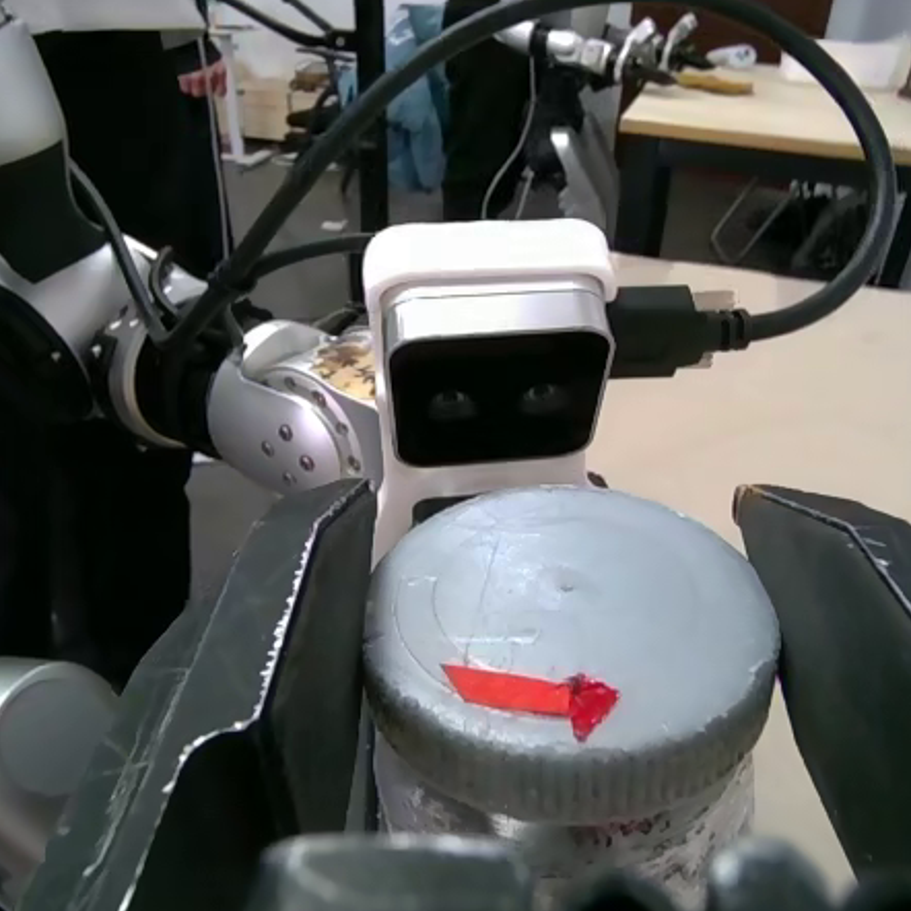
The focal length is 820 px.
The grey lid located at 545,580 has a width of 4 cm.
